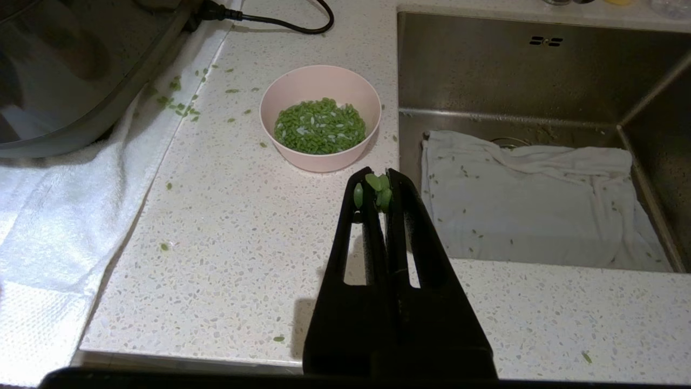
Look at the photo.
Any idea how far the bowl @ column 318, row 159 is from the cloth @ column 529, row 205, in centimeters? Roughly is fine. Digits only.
40
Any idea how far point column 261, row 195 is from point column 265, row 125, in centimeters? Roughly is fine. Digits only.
7
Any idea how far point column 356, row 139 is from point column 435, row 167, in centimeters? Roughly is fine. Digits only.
27
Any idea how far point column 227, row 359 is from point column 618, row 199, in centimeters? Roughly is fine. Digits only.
63
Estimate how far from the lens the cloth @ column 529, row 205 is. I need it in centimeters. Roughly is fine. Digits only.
56
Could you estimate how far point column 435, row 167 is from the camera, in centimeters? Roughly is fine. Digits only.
59
